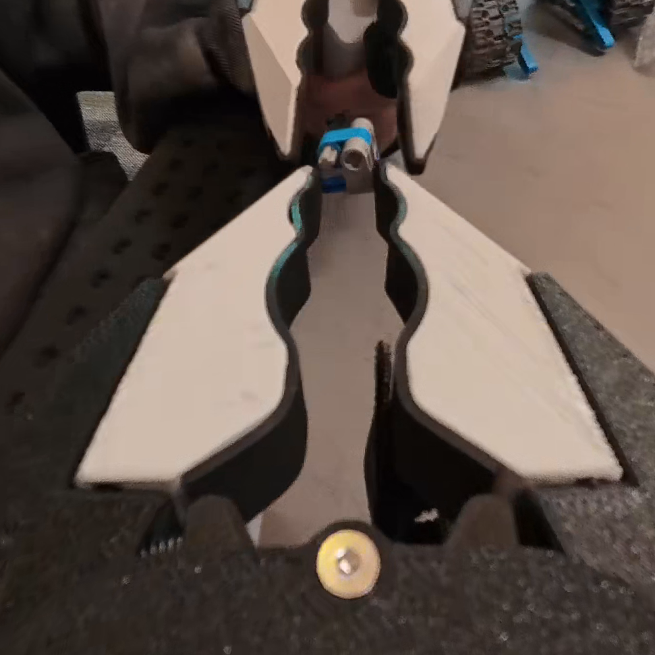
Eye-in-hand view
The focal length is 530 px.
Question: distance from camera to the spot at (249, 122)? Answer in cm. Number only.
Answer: 32

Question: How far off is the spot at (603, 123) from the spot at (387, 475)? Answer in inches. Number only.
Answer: 10

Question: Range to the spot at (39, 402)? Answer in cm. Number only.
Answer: 8

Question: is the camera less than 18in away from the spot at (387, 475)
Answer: Yes

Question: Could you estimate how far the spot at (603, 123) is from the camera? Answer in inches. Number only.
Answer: 12

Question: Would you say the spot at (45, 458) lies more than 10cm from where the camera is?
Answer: No

